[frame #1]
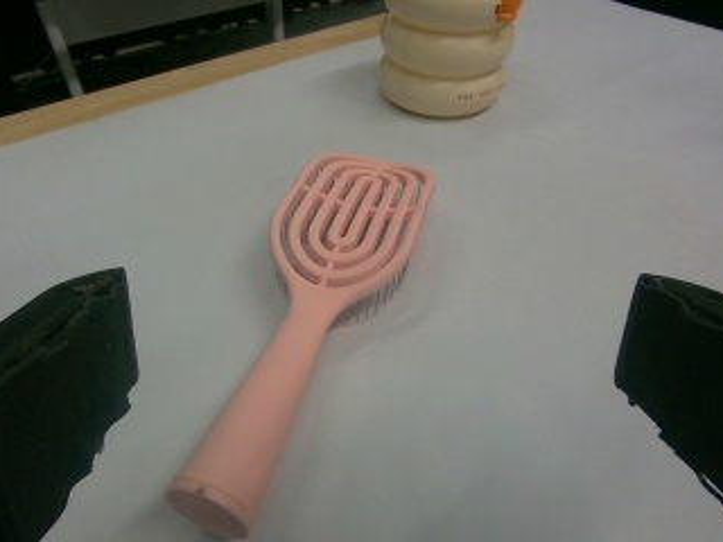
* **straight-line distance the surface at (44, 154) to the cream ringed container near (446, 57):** 30 centimeters
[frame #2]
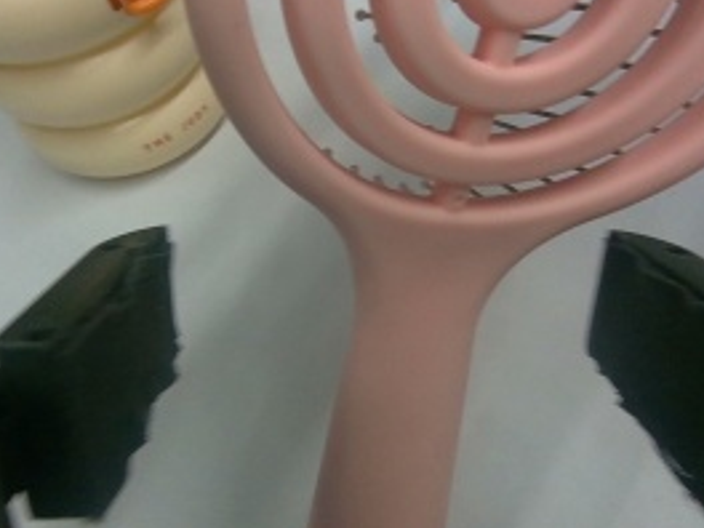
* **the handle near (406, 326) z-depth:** 11 centimeters
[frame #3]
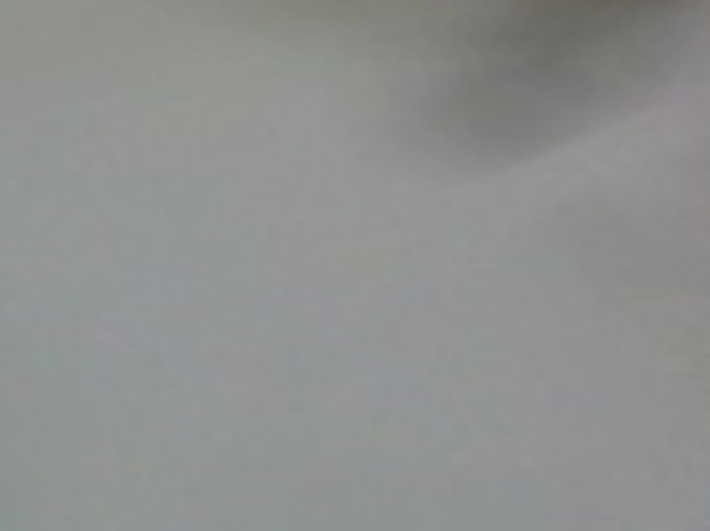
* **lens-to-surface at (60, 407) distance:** 21 centimeters
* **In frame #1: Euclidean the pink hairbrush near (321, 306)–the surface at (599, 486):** 13 centimeters
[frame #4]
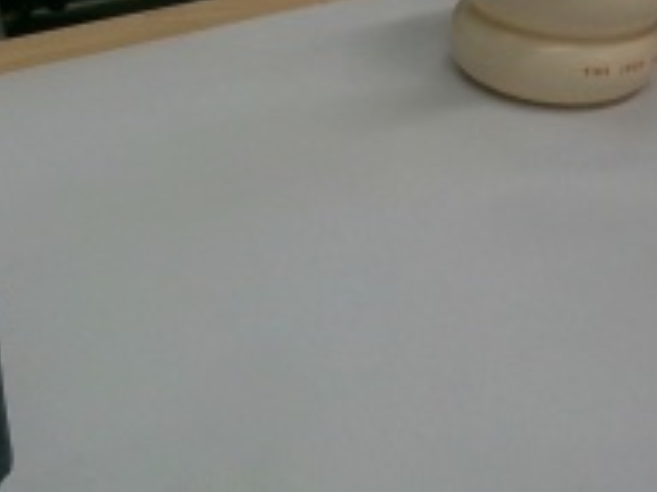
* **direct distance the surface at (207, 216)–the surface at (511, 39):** 16 centimeters
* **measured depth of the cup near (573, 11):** 33 centimeters
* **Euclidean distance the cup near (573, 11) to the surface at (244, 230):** 17 centimeters
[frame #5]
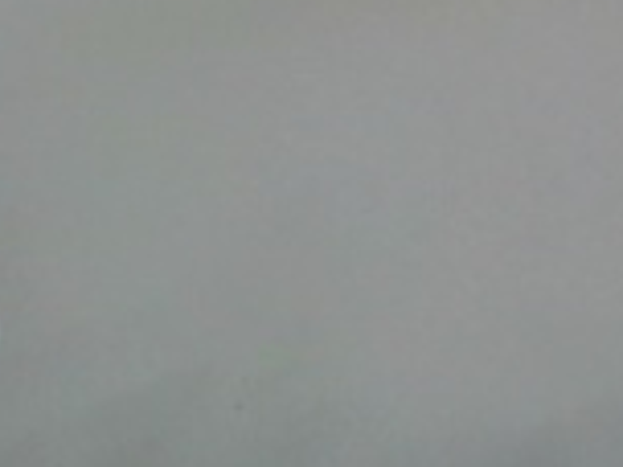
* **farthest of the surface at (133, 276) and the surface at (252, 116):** the surface at (252, 116)
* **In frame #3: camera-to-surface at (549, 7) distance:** 35 centimeters
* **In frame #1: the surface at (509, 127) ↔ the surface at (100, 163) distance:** 31 centimeters
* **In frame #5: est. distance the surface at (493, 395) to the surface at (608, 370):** 3 centimeters
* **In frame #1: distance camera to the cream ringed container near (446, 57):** 36 centimeters
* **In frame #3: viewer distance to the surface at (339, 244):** 25 centimeters
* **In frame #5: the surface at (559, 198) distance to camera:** 23 centimeters
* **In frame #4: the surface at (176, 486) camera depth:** 19 centimeters
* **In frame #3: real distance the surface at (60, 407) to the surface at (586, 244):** 12 centimeters
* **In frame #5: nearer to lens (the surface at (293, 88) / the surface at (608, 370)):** the surface at (608, 370)
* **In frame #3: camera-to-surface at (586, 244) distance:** 27 centimeters
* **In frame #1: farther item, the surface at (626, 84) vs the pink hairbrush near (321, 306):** the surface at (626, 84)
